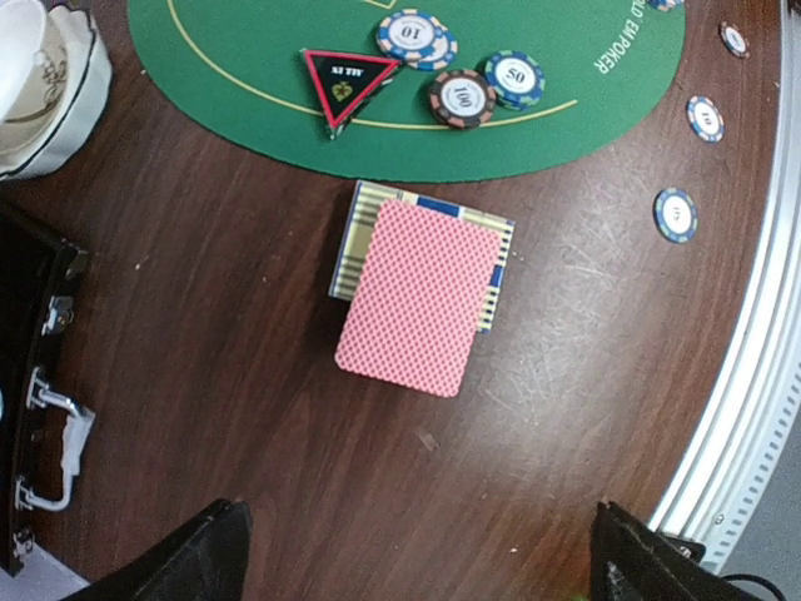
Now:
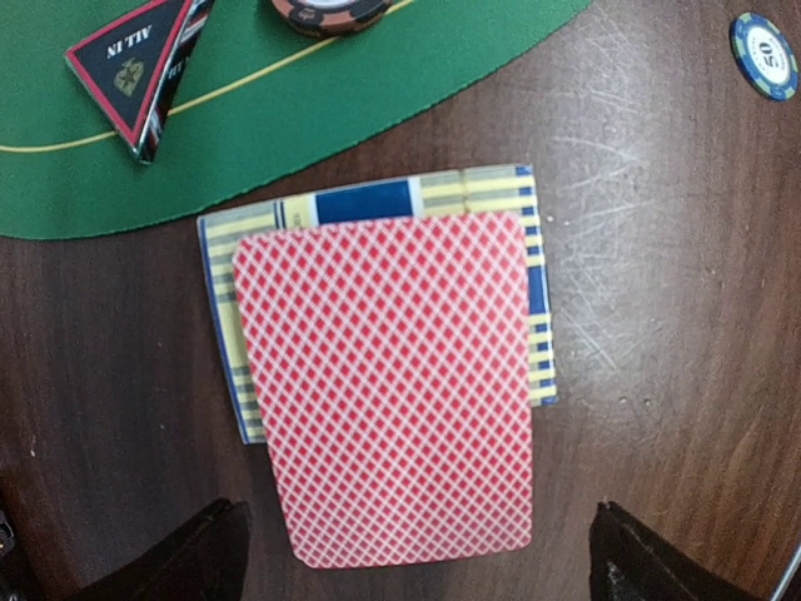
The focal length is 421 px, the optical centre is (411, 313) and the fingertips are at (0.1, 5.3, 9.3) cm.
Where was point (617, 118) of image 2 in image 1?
[567, 219]
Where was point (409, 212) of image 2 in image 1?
[458, 218]
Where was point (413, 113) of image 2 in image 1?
[470, 179]
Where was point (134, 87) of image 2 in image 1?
[343, 98]
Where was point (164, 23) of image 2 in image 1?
[371, 73]
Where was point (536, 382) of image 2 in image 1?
[482, 318]
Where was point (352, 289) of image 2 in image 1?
[421, 240]
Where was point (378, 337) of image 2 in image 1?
[423, 264]
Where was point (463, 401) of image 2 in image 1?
[449, 312]
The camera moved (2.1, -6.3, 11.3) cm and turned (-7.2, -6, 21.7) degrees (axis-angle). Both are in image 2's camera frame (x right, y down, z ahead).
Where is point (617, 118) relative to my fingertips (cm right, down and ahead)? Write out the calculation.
In image 1: (567, 219)
Lens distortion: too large to triangulate
Depth ≈ 11.7 cm
Right of the camera ≈ 6.8 cm
Down from the camera ≈ -6.4 cm
From the fingertips = (right, down, depth) - fingertips = (6.8, -6.4, 11.7) - (0.1, 5.3, 9.3) = (6.7, -11.7, 2.4) cm
If I closed now, would that point be between the fingertips? no
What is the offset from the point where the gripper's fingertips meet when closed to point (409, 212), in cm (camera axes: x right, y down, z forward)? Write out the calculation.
In image 1: (458, 218)
Lens distortion: small
Without the rotation = (458, 218) rotated by (7.2, 6, -21.7) degrees = (454, 140)
Parallax in y = 140 - 212 = -72 px
Pixels from centre = 140 - 313 = -173 px
Depth = (focal length * move down - pixels from centre * move ahead) / parallax = (421 * (-6.3) - (-173) * 11.3) / (-72) = (-2652.3 - (-1954.9)) / (-72) = -697.4 / (-72) = 9.7 cm
Right of the camera = (x - centre x) * depth / focal length = (409 - 411) * 9.7 / 421 = 0.0 cm
Down from the camera = (y - centre y) * depth / focal length = (212 - 313) * 9.7 / 421 = -2.3 cm
From the fingertips = (right, down, depth) - fingertips = (0.0, -2.3, 9.7) - (0.1, 5.3, 9.3) = (-0.1, -7.6, 0.4) cm
If I closed now, would that point be between the fingertips? no
